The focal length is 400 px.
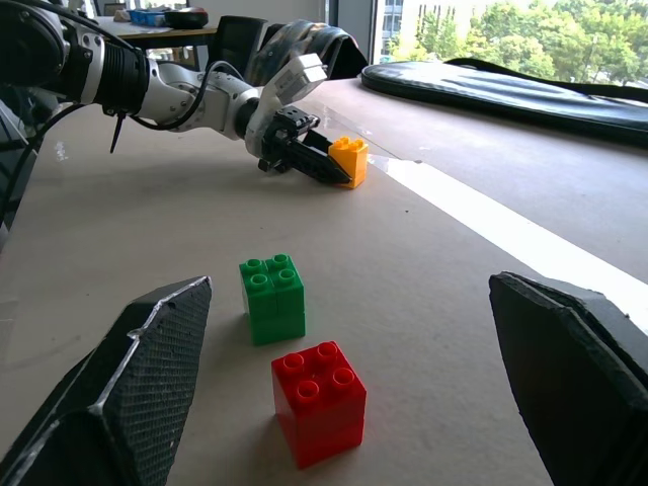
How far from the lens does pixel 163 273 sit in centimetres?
28.5

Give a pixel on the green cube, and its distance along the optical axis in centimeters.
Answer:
(272, 297), 21.5 centimeters

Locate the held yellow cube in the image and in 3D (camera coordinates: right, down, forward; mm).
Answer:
(350,160), at (31, -79, 387)

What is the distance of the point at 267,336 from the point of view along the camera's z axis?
22.8cm

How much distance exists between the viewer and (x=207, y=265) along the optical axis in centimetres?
29.4

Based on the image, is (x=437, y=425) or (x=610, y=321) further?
(x=437, y=425)

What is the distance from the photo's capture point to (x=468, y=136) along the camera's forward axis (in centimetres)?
54.2

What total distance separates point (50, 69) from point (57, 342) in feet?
0.718

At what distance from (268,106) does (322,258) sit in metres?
0.180

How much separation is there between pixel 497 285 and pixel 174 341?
0.074 metres

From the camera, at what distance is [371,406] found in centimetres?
19.5

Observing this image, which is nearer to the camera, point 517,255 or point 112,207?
point 517,255

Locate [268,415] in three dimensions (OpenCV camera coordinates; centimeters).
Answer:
(-2.4, 8.3, 19.2)

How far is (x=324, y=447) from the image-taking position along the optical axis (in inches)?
6.61

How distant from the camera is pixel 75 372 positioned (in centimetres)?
6.3

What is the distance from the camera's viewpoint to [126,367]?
0.062 metres

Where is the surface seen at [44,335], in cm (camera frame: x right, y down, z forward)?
(-16.2, 5.5, 23.4)

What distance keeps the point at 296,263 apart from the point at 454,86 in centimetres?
53.9
